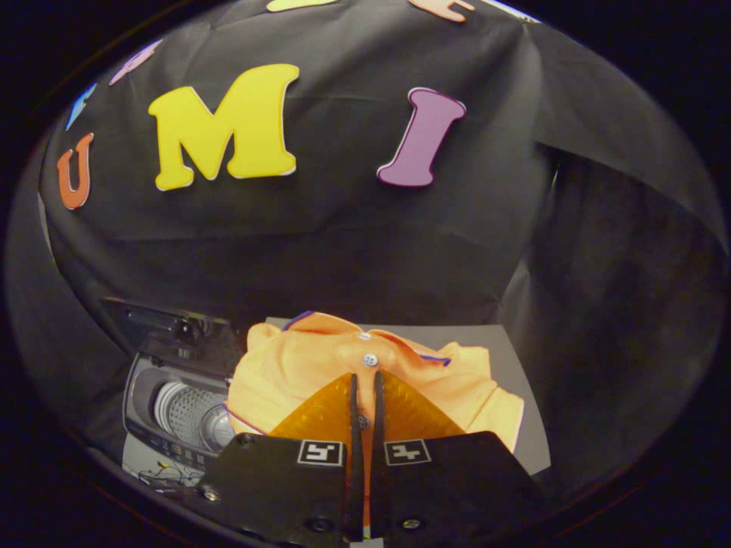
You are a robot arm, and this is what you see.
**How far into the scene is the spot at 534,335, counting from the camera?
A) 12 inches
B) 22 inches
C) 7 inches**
B)

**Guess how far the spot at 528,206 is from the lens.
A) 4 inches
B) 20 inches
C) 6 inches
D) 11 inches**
B)

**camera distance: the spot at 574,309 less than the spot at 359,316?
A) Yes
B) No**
A)

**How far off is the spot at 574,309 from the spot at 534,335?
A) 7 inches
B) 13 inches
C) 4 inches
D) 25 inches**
A)

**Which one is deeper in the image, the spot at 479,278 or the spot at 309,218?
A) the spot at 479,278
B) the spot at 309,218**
A)

